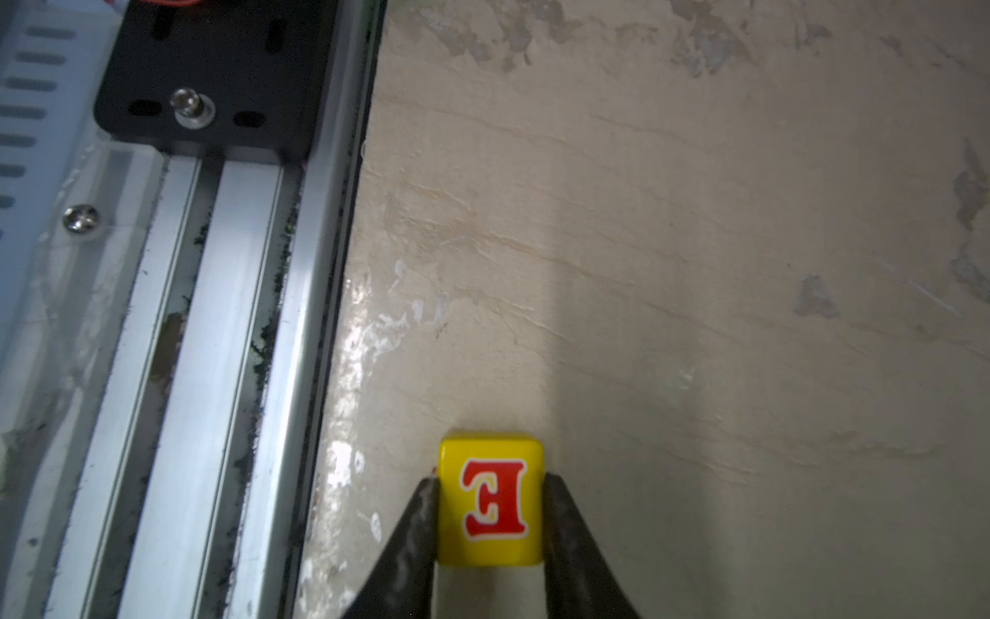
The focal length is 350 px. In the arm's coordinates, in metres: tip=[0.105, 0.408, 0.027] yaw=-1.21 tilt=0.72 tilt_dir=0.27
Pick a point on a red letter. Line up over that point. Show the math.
Red letter: at (496, 475)
Where the gripper would land: (485, 504)
Error right in the picture: about 0.002 m
Error up in the picture: about 0.009 m
Picture right, in the arm's axes = (cos(yaw), sin(yaw)) = (cos(-1.21), sin(-1.21)) = (0.353, -0.936)
Picture up, in the arm's axes = (-sin(yaw), cos(yaw)) = (0.936, 0.353)
Move = error right * picture right + error up * picture up = 0.002 * (0.353, -0.936) + 0.009 * (0.936, 0.353) = (0.009, 0.001) m
Target = tip + move = (0.105, 0.408) + (0.009, 0.001) = (0.114, 0.409) m
Length of the move = sqrt(0.009^2 + 0.001^2) = 0.009 m
Lined up before the move (within 0.02 m)? 0.009 < 0.02, so yes
